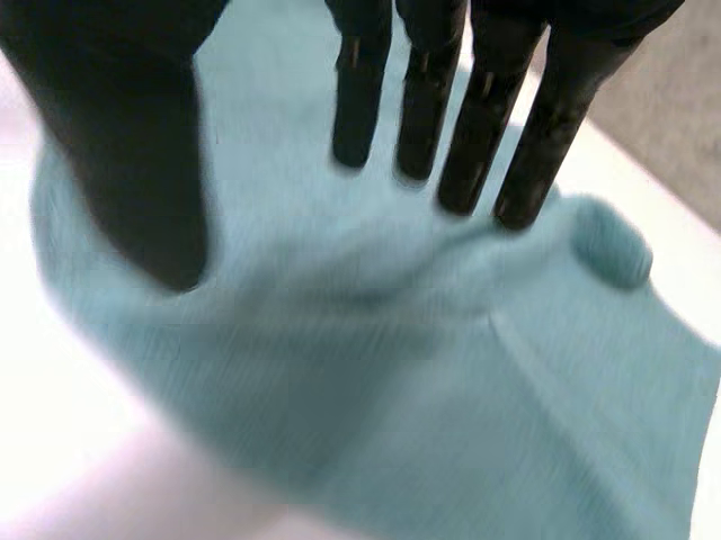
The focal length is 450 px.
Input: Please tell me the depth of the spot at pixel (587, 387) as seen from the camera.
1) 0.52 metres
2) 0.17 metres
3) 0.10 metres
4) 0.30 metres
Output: 4
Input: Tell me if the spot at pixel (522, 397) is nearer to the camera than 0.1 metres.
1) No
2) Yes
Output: 1
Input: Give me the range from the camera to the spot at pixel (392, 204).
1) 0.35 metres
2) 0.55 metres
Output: 1
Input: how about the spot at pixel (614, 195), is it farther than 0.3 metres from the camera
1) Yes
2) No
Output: 1
